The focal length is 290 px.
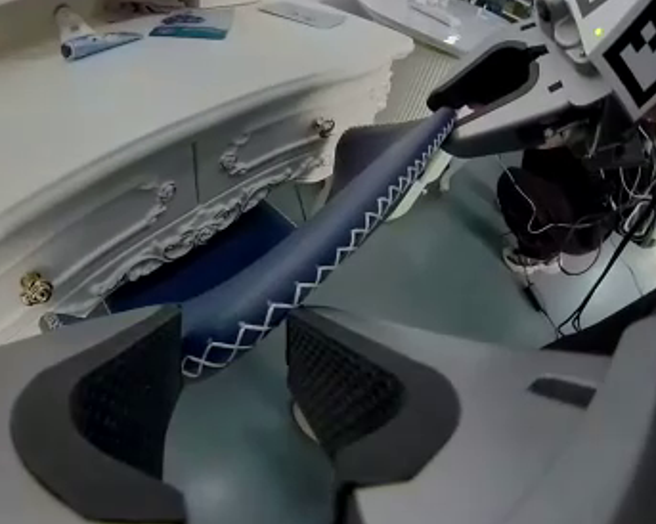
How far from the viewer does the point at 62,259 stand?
0.192 m

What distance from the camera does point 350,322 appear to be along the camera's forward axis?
0.341ft

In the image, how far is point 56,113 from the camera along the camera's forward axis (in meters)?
0.152

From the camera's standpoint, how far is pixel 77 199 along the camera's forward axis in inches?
6.53

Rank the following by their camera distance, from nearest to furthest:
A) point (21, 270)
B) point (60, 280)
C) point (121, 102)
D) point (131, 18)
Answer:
point (21, 270), point (121, 102), point (60, 280), point (131, 18)

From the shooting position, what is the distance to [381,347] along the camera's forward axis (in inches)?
3.54

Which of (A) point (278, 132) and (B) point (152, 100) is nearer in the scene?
(B) point (152, 100)

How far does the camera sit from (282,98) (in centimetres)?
27.9

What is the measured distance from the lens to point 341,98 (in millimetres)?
377

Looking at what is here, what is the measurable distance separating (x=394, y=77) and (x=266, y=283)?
825mm

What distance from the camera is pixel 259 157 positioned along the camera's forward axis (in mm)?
349

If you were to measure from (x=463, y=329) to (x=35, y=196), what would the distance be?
1274 mm

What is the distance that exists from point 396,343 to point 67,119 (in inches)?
10.89

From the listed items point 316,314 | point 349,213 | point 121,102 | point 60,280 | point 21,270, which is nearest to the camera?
point 316,314

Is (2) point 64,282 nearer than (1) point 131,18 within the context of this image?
Yes

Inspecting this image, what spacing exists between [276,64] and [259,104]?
0.085 meters

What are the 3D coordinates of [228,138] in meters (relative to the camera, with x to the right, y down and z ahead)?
(-0.103, -0.131, 0.276)

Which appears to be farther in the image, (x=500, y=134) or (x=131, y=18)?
(x=131, y=18)

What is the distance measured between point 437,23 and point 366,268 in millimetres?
838

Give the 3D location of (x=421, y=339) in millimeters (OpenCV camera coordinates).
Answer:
(28, 24, 93)

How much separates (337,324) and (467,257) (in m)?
1.360

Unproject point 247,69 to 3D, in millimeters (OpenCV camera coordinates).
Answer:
(-79, -210, 261)

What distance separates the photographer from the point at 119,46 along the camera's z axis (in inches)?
8.73
